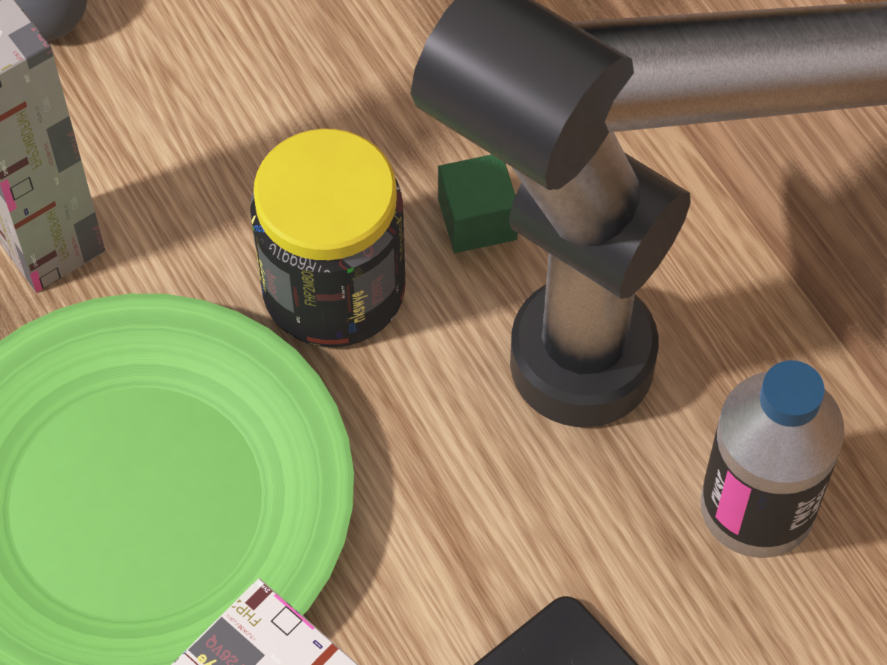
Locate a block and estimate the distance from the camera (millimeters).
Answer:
(476, 202), 1260 millimeters

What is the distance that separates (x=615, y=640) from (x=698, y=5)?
34.8cm

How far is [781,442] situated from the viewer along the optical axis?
1.102m

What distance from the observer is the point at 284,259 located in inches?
46.48

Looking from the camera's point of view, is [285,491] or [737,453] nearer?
[737,453]

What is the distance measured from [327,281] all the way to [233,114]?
0.190 m

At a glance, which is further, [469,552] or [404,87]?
[404,87]

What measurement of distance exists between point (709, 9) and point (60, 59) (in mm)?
401

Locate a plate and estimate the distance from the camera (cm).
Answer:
(158, 478), 121.7 cm

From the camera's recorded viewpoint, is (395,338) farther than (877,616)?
Yes

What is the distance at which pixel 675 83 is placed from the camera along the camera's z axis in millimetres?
920

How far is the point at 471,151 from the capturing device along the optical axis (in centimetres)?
132.1

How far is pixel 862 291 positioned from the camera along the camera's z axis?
1.203 m

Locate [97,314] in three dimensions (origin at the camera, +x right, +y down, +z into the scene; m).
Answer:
(-0.193, -0.010, 1.248)

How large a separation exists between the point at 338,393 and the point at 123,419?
4.70 inches

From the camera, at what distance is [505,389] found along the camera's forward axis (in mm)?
1247

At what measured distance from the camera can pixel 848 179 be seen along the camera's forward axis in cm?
115.6

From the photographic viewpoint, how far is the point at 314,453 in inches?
47.71

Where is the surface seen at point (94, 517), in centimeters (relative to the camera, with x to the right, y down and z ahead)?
(-18.8, 10.0, 120.6)
